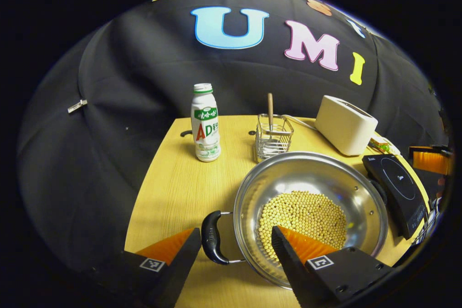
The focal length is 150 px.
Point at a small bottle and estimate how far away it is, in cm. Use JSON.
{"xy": [204, 109], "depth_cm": 26.1}
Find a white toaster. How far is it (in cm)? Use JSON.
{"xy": [346, 125], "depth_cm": 34.2}
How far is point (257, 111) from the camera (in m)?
0.650
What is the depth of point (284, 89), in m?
0.584
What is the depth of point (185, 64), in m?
0.416
